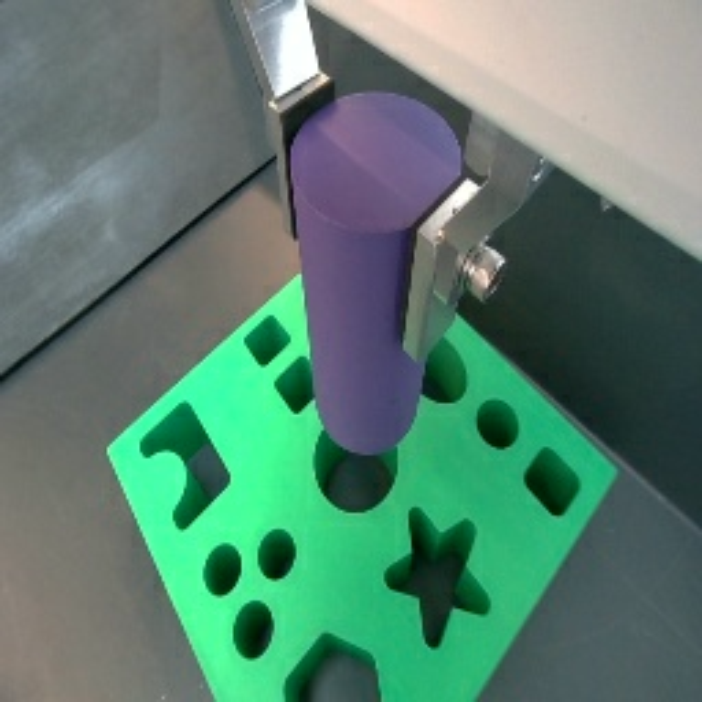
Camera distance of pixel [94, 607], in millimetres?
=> Roughly 288 mm from the viewpoint.
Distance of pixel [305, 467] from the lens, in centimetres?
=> Roughly 26.8 cm.
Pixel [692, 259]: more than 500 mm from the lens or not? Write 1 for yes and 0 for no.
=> 0
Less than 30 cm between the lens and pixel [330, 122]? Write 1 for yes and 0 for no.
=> 1
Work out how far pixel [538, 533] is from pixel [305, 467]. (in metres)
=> Roughly 0.139 m.
